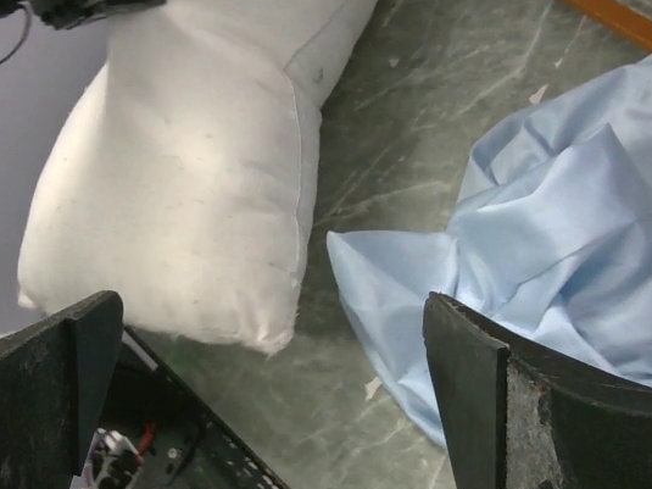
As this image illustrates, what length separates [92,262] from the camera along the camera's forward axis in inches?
18.68

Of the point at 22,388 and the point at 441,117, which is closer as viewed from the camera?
the point at 22,388

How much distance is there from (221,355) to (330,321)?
13.9 centimetres

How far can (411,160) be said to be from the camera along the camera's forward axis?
540mm

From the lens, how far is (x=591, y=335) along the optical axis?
310 millimetres

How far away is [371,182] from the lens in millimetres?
556

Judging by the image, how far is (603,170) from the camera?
30.5 cm

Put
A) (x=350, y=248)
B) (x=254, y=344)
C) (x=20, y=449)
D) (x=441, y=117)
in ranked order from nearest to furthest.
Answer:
(x=20, y=449) < (x=350, y=248) < (x=254, y=344) < (x=441, y=117)

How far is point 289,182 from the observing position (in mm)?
491

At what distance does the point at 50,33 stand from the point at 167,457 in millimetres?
539

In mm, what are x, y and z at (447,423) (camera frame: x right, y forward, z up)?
(29, 128, -43)

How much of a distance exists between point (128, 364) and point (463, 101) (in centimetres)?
47.8

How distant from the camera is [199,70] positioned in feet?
1.565

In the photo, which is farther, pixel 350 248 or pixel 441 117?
pixel 441 117

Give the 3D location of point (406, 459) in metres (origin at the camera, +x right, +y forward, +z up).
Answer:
(0.063, 0.425, -0.171)

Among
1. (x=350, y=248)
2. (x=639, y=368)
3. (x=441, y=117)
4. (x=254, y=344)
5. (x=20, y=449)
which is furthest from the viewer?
(x=441, y=117)

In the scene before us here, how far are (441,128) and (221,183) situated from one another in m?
0.230

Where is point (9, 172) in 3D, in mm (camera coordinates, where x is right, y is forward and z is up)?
(-422, 673, 96)

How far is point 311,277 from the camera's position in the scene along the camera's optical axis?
549 millimetres

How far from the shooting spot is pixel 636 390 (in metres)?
0.082

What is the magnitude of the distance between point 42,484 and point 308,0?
0.520m

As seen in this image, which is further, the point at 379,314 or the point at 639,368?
the point at 379,314

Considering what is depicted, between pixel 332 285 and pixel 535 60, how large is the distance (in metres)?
0.290
